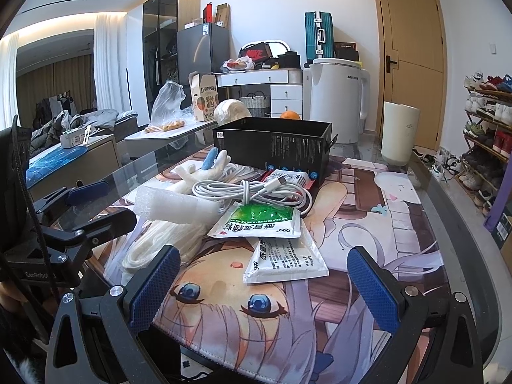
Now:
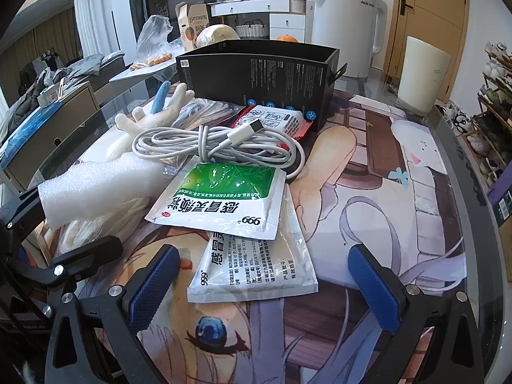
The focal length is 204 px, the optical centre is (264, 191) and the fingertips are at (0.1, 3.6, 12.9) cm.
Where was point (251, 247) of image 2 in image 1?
[283, 251]
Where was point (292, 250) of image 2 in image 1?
[309, 251]
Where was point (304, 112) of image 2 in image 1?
[309, 173]
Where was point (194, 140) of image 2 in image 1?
[238, 189]
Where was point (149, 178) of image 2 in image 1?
[212, 210]
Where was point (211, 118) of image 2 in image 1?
[243, 177]
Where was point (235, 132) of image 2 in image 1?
[268, 184]
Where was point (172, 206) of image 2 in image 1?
[227, 228]
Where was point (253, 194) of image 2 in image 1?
[283, 219]
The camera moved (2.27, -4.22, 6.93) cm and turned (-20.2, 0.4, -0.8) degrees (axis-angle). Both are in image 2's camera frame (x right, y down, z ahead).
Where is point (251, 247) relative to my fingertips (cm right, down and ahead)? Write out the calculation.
Match in image 1: (283, 251)
Lens distortion: small
Without the rotation = (283, 251) rotated by (20.2, -0.4, 0.8) degrees = (281, 178)
Parallax in y = 178 - 247 = -69 px
Pixels from centre = 178 - 191 = -13 px
Depth = (focal length · move down - pixels from centre · move ahead) / parallax = (204 · (-4.22) - (-13) · 6.93) / (-69) = (-860.88 - (-90.09)) / (-69) = -770.79 / (-69) = 11.2 cm
Right of the camera = (x - centre x) · depth / focal length = (251 - 264) · 11.2 / 204 = -0.7 cm
Down from the camera = (y - centre y) · depth / focal length = (247 - 191) · 11.2 / 204 = 3.1 cm
From the fingertips = (right, down, depth) - fingertips = (-0.7, 3.1, 11.2) - (0.1, 3.6, 12.9) = (-0.8, -0.5, -1.7) cm
Would closing now pinch that exact spot? yes
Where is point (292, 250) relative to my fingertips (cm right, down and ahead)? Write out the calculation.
Match in image 1: (309, 251)
Lens distortion: small
Without the rotation = (309, 251) rotated by (20.2, -0.4, 0.8) degrees = (305, 178)
Parallax in y = 178 - 250 = -72 px
Pixels from centre = 178 - 191 = -13 px
Depth = (focal length · move down - pixels from centre · move ahead) / parallax = (204 · (-4.22) - (-13) · 6.93) / (-72) = (-860.88 - (-90.09)) / (-72) = -770.79 / (-72) = 10.7 cm
Right of the camera = (x - centre x) · depth / focal length = (292 - 264) · 10.7 / 204 = 1.5 cm
Down from the camera = (y - centre y) · depth / focal length = (250 - 191) · 10.7 / 204 = 3.1 cm
From the fingertips = (right, down, depth) - fingertips = (1.5, 3.1, 10.7) - (0.1, 3.6, 12.9) = (1.4, -0.5, -2.2) cm
Would closing now pinch that exact spot? maybe
